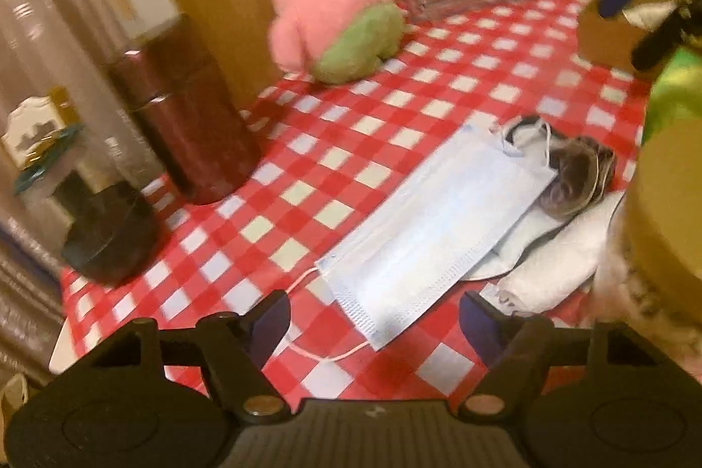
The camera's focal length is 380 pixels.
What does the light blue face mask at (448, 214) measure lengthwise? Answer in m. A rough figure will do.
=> about 0.16 m
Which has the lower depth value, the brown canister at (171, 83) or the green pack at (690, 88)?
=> the green pack
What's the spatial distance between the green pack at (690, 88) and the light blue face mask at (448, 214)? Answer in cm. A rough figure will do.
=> about 21 cm
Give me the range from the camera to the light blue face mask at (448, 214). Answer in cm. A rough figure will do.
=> about 25 cm
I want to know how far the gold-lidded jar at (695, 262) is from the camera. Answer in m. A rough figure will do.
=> about 0.08 m
